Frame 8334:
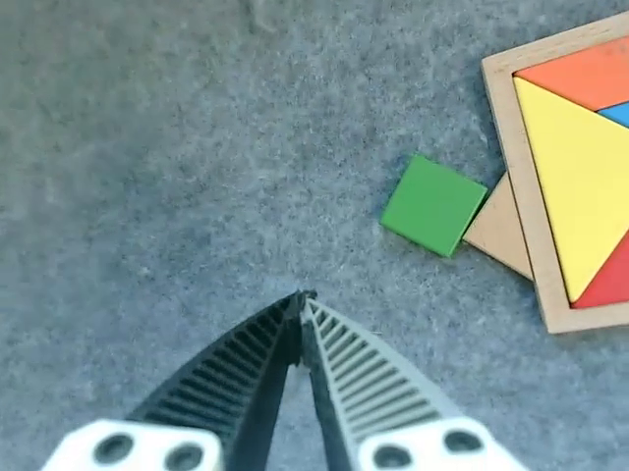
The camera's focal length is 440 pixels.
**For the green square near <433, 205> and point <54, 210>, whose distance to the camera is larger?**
point <54, 210>

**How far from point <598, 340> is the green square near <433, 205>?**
approximately 0.088 m

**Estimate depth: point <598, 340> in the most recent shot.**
approximately 0.187 m

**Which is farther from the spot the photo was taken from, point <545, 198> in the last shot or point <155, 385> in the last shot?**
point <155, 385> in the last shot

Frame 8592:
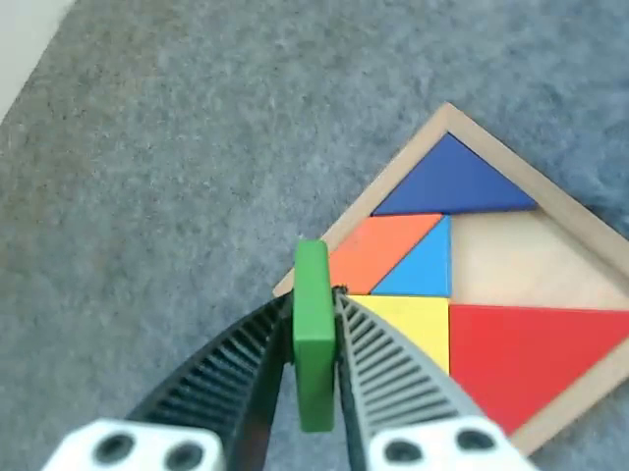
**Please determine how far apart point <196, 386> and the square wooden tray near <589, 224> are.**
approximately 0.154 m

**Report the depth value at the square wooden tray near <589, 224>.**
approximately 0.168 m

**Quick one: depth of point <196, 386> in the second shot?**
approximately 0.090 m

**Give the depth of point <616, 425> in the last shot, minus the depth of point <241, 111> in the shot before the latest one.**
-0.069 m

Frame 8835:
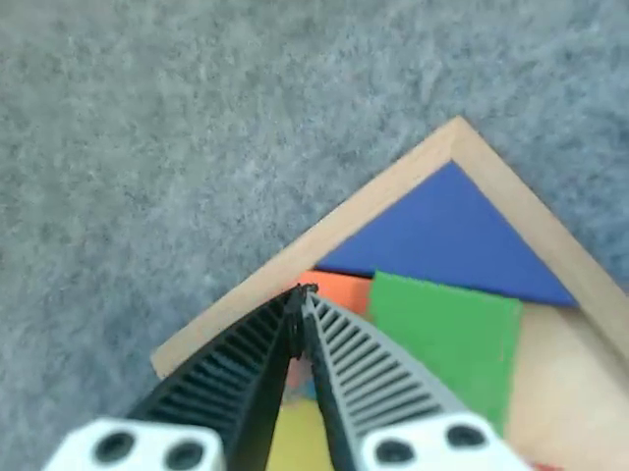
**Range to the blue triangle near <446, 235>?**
approximately 0.119 m

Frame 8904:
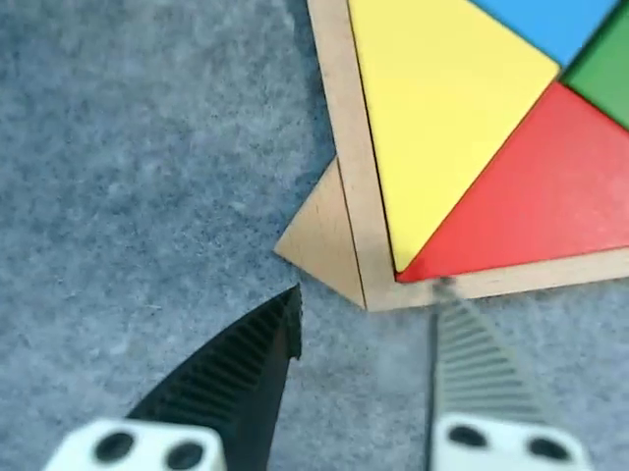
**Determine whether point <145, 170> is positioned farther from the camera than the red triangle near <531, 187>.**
yes

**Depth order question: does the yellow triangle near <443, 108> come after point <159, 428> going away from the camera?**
yes

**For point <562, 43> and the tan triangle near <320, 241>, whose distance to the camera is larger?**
the tan triangle near <320, 241>

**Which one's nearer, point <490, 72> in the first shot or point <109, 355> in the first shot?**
point <490, 72> in the first shot

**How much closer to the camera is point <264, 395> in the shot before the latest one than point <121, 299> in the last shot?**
0.057 m

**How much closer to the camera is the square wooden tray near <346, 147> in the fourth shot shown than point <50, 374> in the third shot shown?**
0.048 m

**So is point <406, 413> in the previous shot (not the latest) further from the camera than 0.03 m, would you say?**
yes

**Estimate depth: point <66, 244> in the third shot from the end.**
approximately 0.310 m

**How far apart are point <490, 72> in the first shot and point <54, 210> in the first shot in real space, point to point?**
approximately 0.253 m

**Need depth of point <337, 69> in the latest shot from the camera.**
approximately 0.117 m

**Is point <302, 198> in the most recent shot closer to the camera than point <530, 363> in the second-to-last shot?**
no

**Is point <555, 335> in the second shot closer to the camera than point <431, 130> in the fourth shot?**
no

